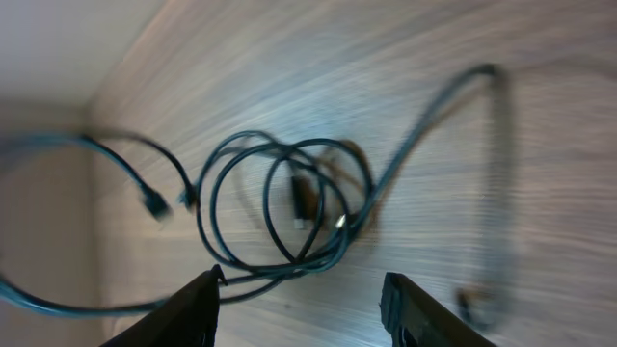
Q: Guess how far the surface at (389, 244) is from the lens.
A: 24.3 centimeters.
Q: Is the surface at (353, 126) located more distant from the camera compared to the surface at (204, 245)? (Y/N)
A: N.
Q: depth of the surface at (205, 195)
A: 43.4 centimeters.
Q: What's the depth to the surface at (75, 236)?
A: 84.8 centimeters.
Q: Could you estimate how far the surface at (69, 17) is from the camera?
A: 52.7 centimeters.
